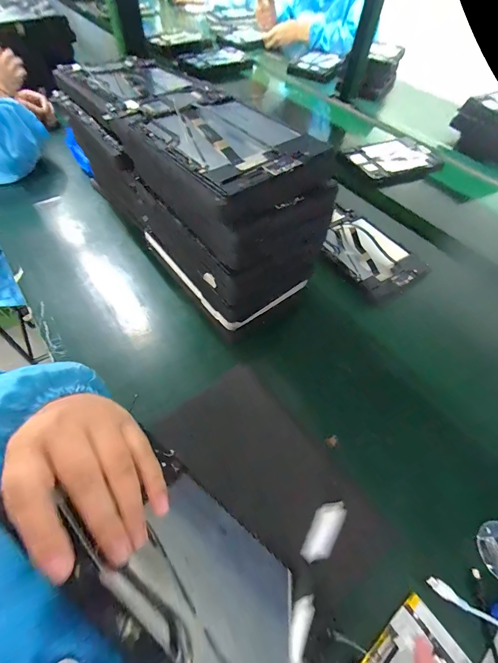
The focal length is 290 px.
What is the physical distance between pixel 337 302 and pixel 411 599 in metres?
0.369

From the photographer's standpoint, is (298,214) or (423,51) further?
(423,51)

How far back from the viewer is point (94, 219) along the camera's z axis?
560mm

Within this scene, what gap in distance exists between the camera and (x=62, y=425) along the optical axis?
0.179 m

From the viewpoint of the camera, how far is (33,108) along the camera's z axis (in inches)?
31.55

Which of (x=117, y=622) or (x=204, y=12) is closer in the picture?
(x=117, y=622)

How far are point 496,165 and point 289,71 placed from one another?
0.767 meters

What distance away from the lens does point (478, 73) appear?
4.588 ft

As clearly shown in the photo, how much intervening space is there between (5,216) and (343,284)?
29.91 inches

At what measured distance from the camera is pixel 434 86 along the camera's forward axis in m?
1.451

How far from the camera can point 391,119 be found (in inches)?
61.63

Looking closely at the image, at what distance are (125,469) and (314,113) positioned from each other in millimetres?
1657

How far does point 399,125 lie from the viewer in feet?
5.274

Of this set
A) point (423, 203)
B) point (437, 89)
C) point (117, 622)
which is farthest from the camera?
point (437, 89)

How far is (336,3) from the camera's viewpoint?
3.611 feet

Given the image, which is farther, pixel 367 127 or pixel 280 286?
pixel 367 127

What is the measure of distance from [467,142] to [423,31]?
88.8 centimetres

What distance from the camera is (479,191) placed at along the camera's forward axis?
0.727m

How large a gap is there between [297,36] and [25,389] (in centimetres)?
153.6

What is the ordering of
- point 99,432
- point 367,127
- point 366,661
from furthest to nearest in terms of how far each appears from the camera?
point 367,127, point 366,661, point 99,432

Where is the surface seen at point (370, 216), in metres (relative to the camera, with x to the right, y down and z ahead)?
(0.293, -0.278, 0.709)

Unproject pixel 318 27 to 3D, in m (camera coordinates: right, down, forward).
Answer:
(0.262, -1.141, 1.104)

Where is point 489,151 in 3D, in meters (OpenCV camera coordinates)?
(0.651, -0.489, 0.799)
